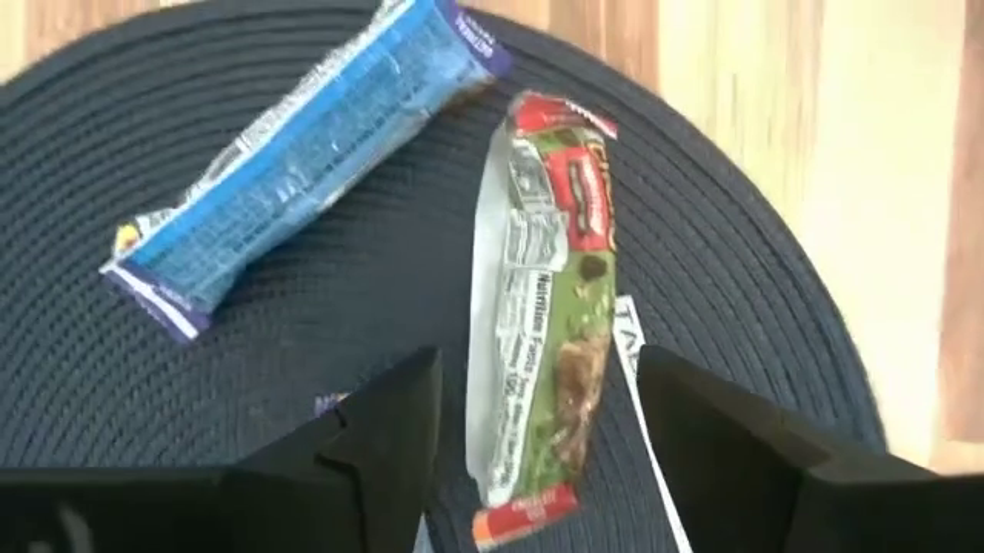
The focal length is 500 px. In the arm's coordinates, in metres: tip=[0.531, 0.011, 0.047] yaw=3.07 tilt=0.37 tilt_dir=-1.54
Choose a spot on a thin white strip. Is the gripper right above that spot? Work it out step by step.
Thin white strip: at (626, 314)
Spot straight below the gripper: (534, 342)
Error right in the image ~ 0.027 m
Error up in the image ~ 0.008 m
Image right, in the arm's axes = (cos(yaw), sin(yaw)) = (cos(3.07), sin(3.07)) = (-0.997, 0.072)
Image up, in the arm's axes = (-sin(yaw), cos(yaw)) = (-0.072, -0.997)
Move = error right * image right + error up * image up = 0.027 * (-0.997, 0.072) + 0.008 * (-0.072, -0.997) = (-0.027, -0.006) m
Target = tip + move = (0.531, 0.011) + (-0.027, -0.006) = (0.504, 0.005) m
Distance to move = sqrt((-0.027)**2 + (-0.006)**2) = 0.028 m
Lined up (within 0.02 m)? 0.028 >= 0.02, so no
